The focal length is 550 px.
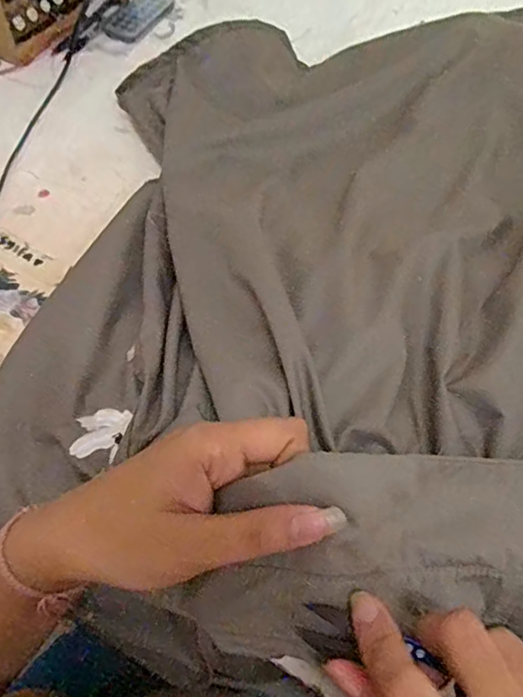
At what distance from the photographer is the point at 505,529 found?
0.253 metres

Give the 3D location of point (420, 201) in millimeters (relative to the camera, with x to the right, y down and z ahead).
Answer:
(116, -106, 409)

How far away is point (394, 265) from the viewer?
14.25 inches

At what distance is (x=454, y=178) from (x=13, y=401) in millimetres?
358

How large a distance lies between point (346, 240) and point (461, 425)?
145 millimetres

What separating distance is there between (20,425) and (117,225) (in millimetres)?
177

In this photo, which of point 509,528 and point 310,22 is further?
point 310,22

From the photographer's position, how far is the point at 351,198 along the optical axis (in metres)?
0.415

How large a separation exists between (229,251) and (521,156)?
250 mm

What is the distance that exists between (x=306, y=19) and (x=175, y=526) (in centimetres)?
59.9

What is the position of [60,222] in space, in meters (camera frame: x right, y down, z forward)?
(-0.165, -0.102, 0.463)

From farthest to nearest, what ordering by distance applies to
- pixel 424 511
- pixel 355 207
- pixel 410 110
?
pixel 410 110
pixel 355 207
pixel 424 511

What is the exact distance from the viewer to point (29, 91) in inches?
21.34

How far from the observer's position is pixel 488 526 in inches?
9.97

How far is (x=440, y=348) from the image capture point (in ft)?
1.118

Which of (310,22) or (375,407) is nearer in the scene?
(375,407)

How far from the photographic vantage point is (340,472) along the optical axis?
0.226 m

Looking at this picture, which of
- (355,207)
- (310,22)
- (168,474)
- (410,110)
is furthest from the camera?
(310,22)

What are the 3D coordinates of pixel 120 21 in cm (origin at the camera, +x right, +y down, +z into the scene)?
(-14.8, -33.9, 60.5)

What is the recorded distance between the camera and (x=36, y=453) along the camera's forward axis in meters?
0.338

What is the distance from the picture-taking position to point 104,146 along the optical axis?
0.516 m

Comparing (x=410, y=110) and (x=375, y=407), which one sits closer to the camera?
(x=375, y=407)

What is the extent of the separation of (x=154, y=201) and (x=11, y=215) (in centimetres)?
12.4
